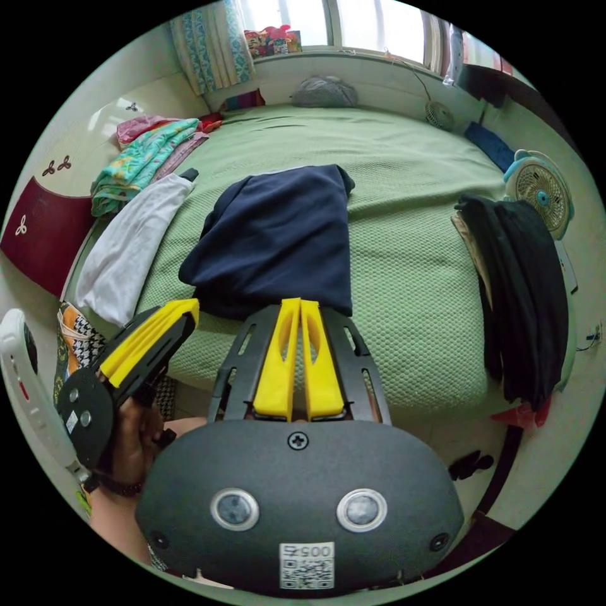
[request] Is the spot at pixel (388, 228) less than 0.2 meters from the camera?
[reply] No.
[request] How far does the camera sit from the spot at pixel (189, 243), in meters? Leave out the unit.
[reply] 0.28
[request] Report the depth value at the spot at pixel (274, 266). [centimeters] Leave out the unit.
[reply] 22
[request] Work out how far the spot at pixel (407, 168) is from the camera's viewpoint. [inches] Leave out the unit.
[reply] 13
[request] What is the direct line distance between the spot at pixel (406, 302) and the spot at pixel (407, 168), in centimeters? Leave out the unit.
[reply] 38
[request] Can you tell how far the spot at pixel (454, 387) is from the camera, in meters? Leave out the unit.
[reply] 0.18
